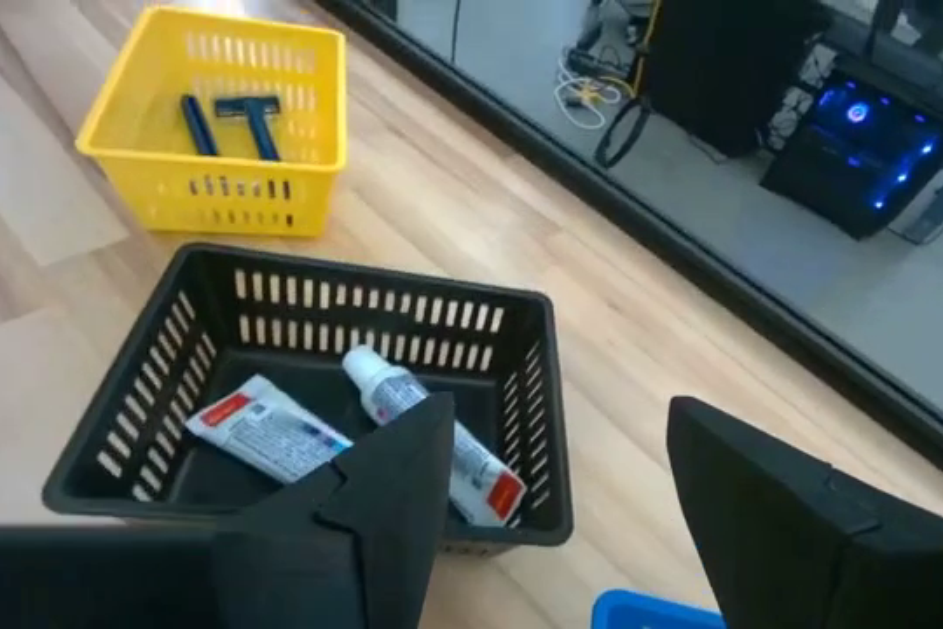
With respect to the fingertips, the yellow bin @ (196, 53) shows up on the left side of the frame.
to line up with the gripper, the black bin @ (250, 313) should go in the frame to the right.
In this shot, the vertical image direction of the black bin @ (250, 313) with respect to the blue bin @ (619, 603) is up.
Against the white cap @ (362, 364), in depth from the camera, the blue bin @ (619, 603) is closer.
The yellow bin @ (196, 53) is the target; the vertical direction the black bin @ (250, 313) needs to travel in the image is up.
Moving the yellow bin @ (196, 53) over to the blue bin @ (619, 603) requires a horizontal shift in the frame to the right.
